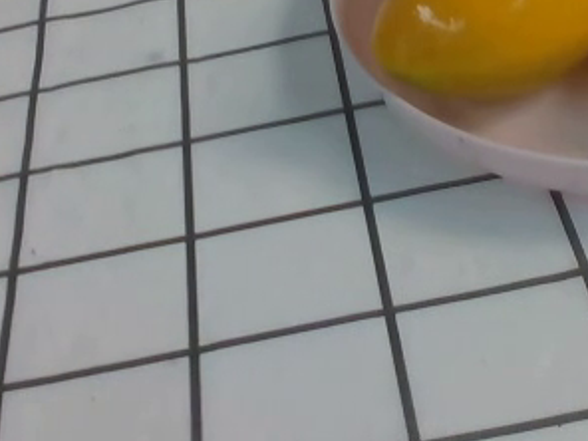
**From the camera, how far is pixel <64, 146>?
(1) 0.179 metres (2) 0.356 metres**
2

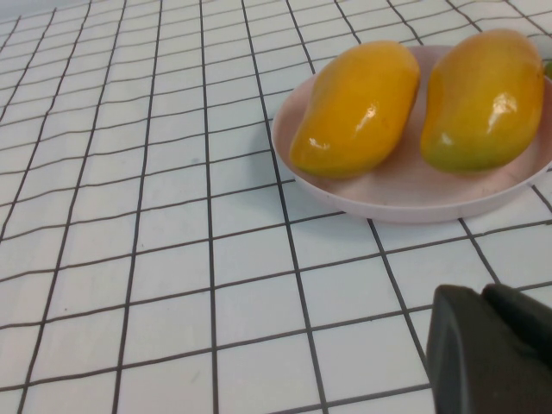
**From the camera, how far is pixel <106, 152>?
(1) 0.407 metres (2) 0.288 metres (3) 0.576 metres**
1

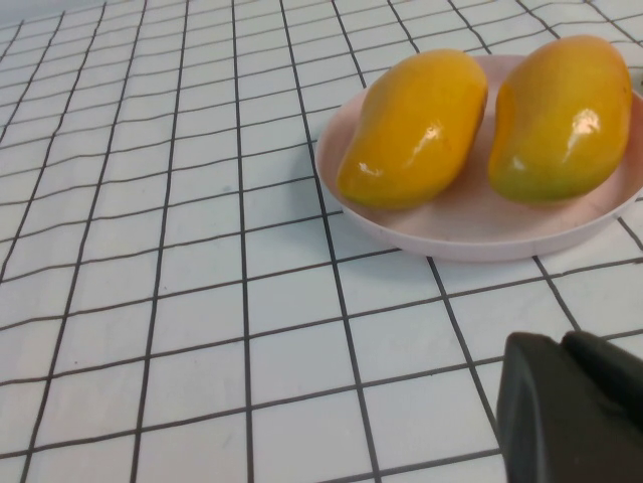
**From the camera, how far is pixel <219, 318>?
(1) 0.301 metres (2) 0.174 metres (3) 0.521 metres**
1

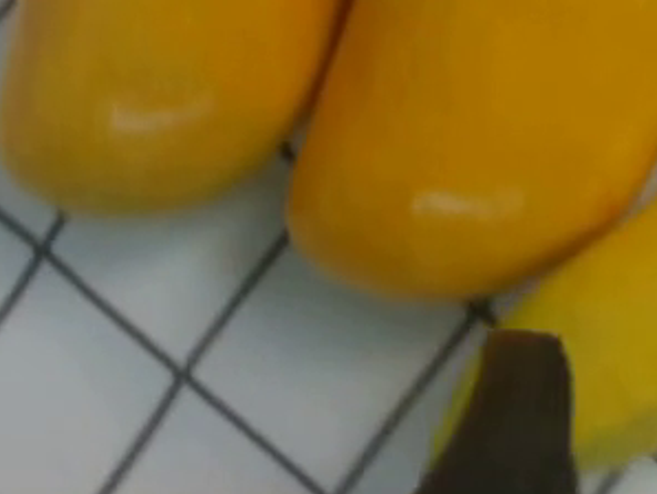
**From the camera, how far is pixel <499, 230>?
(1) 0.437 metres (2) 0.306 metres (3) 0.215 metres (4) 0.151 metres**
3

